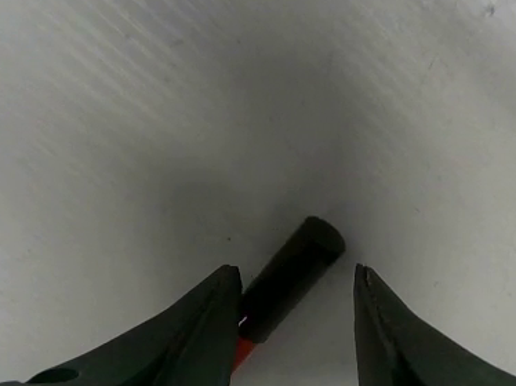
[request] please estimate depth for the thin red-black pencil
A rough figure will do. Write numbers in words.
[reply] fifteen centimetres
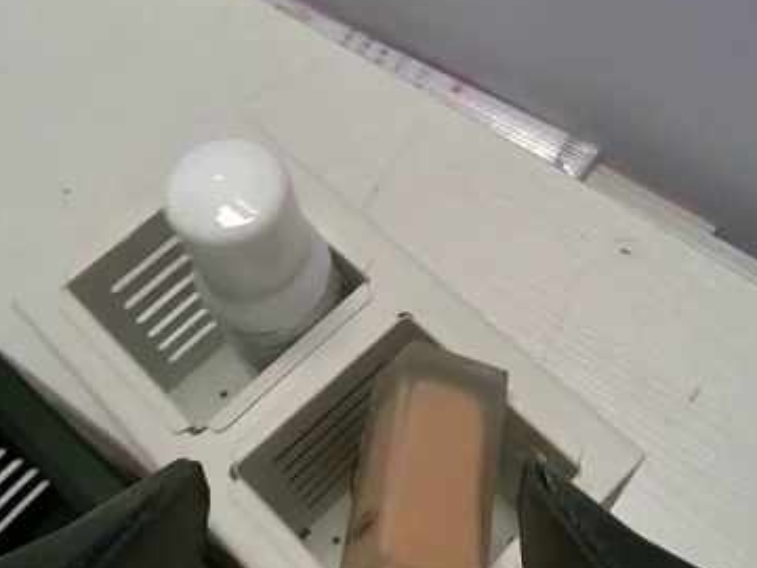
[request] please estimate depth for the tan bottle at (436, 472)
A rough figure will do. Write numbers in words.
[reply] twenty-two centimetres
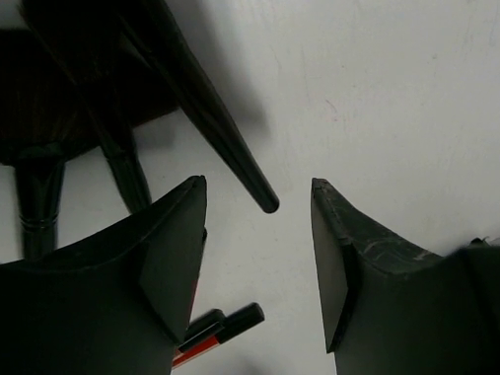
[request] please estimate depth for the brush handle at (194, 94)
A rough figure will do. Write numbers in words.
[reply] fourteen centimetres
